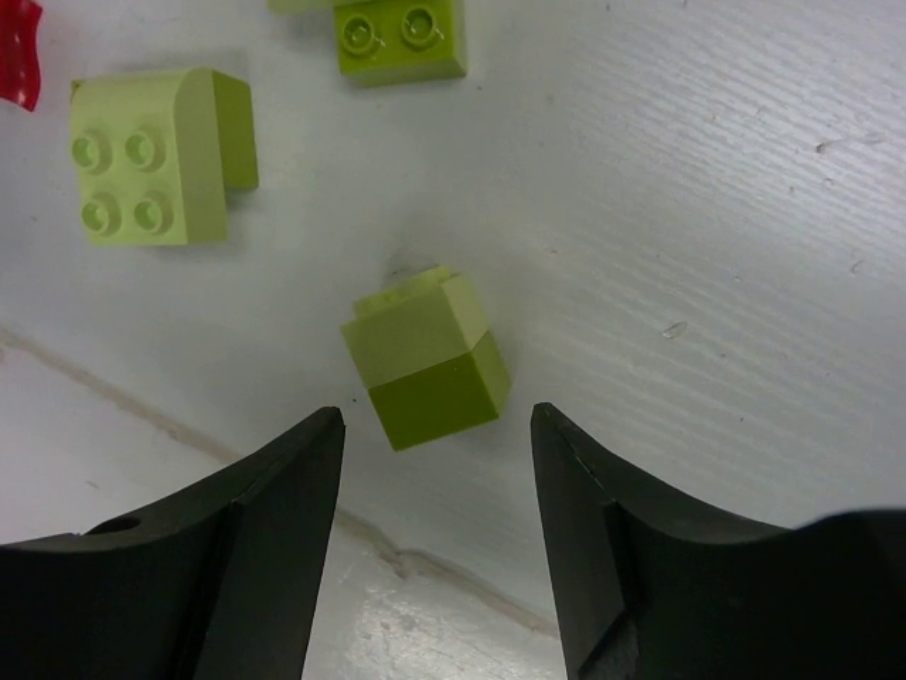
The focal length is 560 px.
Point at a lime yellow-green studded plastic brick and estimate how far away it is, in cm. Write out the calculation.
Location: (162, 138)
Edges: (75, 165), (255, 151)
Size in the image = √((255 - 75)² + (165 - 151)²) = 181 px
Physical size ≈ 4.9 cm
Depth = focal length · physical size / size in the image = 560 · 4.9 / 181 = 15.2 cm
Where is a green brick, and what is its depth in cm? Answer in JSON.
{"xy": [457, 395], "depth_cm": 14.8}
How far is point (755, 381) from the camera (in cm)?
16.2
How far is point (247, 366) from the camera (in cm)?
19.3
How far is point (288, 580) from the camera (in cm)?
10.1
